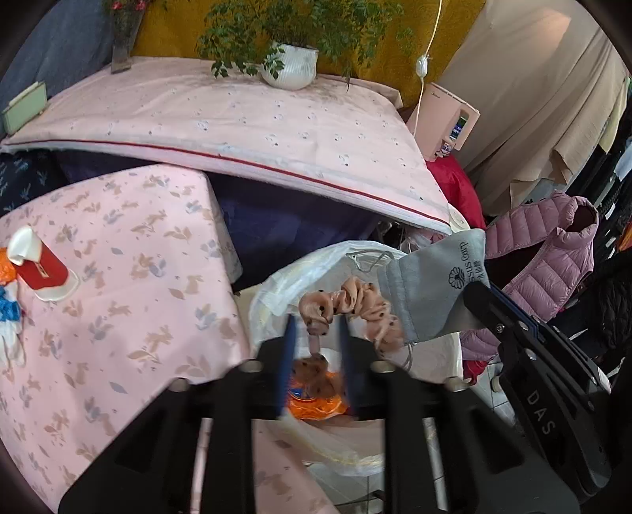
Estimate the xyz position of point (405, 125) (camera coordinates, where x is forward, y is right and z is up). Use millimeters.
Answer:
(634, 271, 401)

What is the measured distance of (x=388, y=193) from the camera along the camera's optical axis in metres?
0.37

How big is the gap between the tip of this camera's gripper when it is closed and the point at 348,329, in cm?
2.6

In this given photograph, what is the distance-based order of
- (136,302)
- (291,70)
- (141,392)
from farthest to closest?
(291,70), (136,302), (141,392)

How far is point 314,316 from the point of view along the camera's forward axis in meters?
0.12

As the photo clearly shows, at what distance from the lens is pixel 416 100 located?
69.9 centimetres

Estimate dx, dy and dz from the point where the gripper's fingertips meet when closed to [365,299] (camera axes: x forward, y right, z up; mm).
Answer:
(0, 27, 11)

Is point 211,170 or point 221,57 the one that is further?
point 221,57

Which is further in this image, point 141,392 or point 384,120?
point 384,120

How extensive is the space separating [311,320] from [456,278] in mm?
96

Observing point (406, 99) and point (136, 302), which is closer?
point (136, 302)

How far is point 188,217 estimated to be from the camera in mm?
274

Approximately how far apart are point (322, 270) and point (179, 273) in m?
0.16

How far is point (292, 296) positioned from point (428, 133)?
67.0 centimetres

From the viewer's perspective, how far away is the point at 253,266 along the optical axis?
30.41 inches

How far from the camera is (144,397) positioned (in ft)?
0.49

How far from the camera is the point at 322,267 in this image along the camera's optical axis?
0.27 m

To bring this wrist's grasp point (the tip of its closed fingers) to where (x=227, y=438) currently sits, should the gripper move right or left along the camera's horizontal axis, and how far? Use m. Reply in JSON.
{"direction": "left", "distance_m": 0.023}

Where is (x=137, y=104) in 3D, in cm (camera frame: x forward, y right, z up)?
(35.0, -40.0, 33.9)

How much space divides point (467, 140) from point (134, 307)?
118.9cm

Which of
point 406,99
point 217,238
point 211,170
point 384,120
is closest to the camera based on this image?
point 217,238

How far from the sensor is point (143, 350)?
0.17 metres

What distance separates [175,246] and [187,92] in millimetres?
448

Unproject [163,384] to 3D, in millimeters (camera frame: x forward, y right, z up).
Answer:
(162, -136, -113)

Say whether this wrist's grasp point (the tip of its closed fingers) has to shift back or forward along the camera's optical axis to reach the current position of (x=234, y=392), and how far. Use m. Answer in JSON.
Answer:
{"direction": "back", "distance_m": 0.066}

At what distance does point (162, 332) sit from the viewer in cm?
18.9

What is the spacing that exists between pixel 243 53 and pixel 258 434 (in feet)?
2.39
